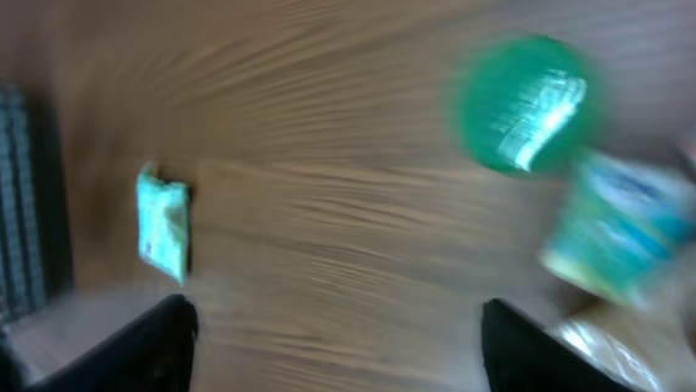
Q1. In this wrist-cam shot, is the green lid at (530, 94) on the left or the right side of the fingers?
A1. right

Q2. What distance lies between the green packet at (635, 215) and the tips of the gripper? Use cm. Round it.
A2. 19

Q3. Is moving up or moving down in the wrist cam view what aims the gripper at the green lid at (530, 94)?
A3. up

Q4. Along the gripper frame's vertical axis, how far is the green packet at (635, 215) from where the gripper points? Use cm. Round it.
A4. 4 down

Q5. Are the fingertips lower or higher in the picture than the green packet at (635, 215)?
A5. lower

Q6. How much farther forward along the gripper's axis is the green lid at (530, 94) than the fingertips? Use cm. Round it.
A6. 10

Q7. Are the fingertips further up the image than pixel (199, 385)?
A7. yes

